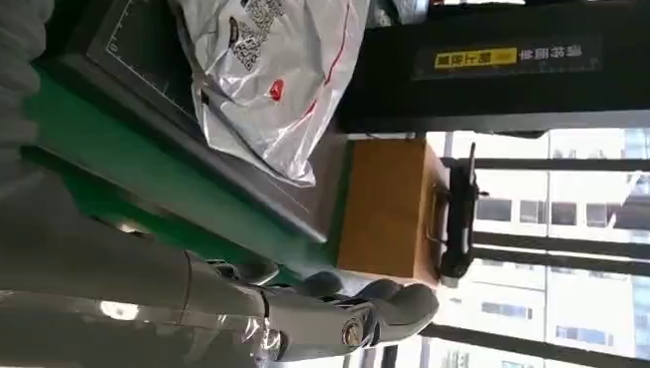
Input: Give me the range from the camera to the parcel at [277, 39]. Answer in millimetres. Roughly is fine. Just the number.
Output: 323
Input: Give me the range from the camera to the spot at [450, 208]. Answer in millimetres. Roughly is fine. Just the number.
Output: 677
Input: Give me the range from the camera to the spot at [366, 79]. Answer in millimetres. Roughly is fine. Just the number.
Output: 555
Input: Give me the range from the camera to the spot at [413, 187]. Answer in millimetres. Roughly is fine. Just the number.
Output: 622
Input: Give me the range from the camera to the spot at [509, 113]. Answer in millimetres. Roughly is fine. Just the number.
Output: 469
